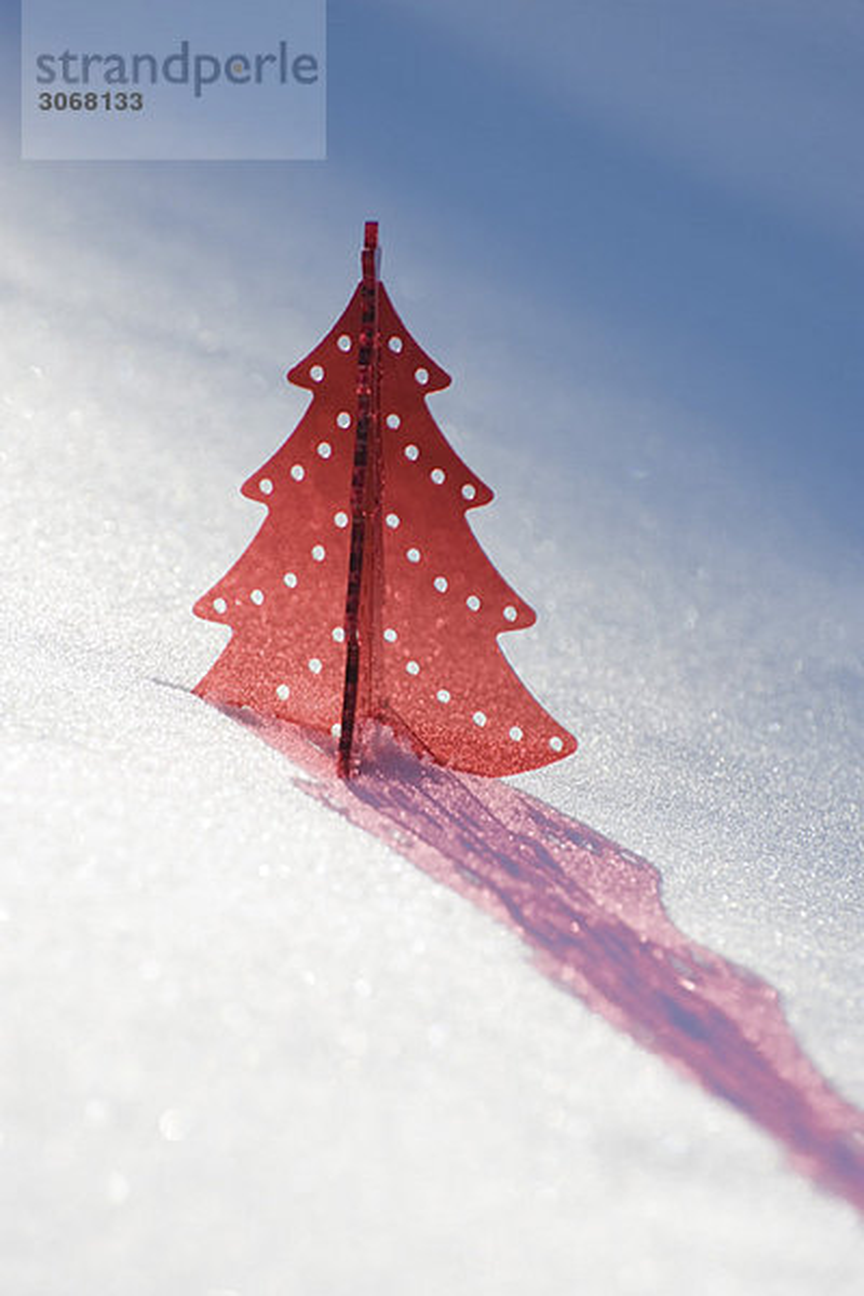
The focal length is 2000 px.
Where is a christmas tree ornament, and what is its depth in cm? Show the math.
Location: (376, 567)
Edges: (368, 225), (420, 752)
Apparent span = √((420 − 368)² + (752 − 225)²) = 530 px
Actual span ≈ 10.0 cm
Distance = focal length × actual span ÷ apparent span = 2000 × 10.0 ÷ 530 = 37.7 cm
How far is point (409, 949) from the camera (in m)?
0.304
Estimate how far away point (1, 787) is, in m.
0.325
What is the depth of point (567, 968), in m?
0.309
